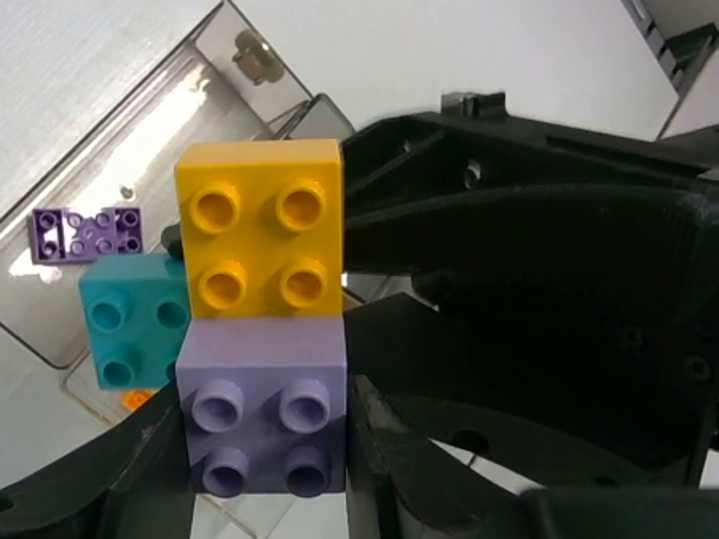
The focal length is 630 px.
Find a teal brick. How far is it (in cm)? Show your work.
Location: (134, 295)
Endpoints: (133, 256), (138, 387)
Apparent span = √((138 − 133)² + (387 − 256)²) = 131 px
Real span ≈ 3.2 cm
Depth = focal length × real span ÷ apparent span = 630 × 3.2 ÷ 131 = 15.4 cm
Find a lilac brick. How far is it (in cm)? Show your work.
Location: (262, 378)
Endpoints: (260, 317), (263, 491)
Apparent span = √((263 − 260)² + (491 − 317)²) = 174 px
Real span ≈ 3.5 cm
Depth = focal length × real span ÷ apparent span = 630 × 3.5 ÷ 174 = 12.7 cm
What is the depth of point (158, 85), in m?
0.410
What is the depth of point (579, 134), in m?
0.149
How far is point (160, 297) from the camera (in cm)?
14.5
